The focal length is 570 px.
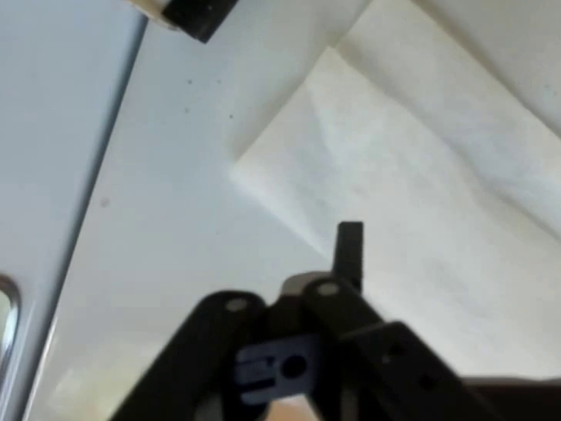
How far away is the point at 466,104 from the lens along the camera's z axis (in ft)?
0.691

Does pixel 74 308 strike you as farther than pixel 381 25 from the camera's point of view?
Yes

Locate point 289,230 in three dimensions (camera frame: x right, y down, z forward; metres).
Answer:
(0.004, 0.008, 0.227)

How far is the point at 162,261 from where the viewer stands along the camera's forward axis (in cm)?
23.5

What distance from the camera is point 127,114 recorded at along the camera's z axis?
0.227 metres

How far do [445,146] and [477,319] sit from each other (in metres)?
0.072

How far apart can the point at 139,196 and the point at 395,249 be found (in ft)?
0.338

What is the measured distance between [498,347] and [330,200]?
0.093 meters

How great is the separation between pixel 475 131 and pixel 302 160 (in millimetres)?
69

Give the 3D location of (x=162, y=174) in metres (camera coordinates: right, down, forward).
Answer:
(-0.045, -0.014, 0.230)

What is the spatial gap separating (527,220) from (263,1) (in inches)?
5.25

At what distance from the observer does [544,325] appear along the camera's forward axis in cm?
22.2

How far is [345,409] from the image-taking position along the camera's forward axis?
4.14 inches

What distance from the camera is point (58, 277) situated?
0.241 metres

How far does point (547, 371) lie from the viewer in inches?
8.86

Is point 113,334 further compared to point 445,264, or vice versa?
point 113,334

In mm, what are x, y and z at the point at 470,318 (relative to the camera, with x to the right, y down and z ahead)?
(77, 44, 224)

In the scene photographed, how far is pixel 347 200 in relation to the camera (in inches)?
8.75

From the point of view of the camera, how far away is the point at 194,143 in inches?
8.90

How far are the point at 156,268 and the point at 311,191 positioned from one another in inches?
2.73
